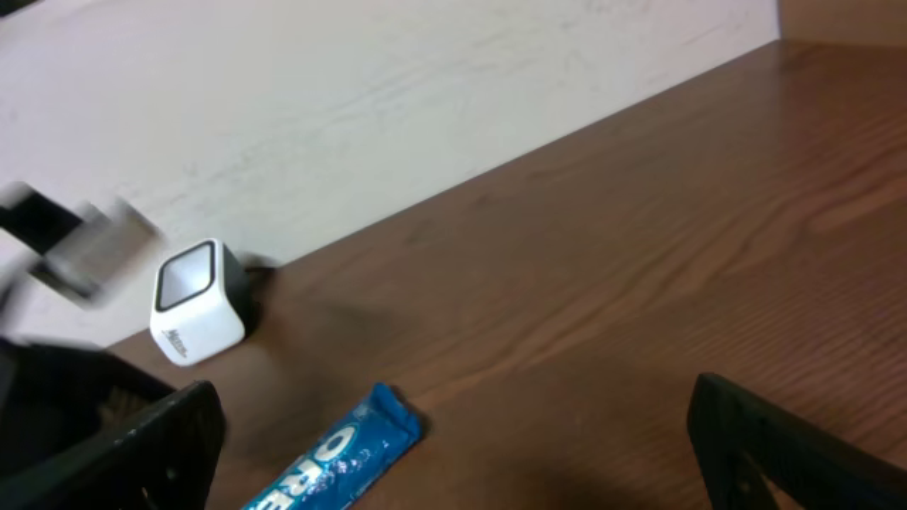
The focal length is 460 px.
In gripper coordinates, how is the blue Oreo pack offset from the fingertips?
7.3cm to the left, 16.6cm down, 12.2cm forward
